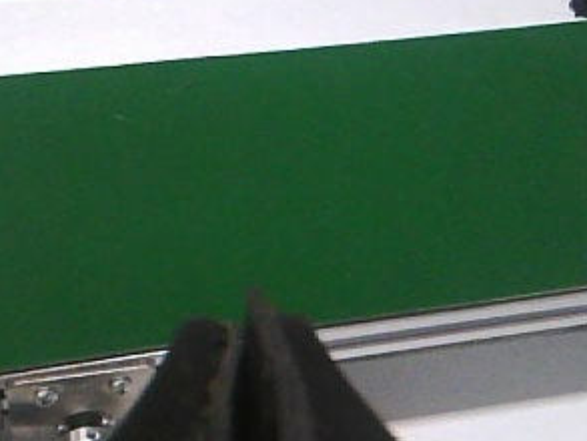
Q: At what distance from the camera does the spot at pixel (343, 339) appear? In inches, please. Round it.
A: 14 in
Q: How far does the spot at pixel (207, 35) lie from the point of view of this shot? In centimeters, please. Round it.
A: 55 cm
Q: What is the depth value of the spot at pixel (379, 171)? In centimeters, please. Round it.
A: 39 cm
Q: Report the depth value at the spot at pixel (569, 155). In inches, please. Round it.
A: 16 in
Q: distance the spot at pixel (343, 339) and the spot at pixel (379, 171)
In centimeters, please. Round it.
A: 8 cm
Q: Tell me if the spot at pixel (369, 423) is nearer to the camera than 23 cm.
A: yes
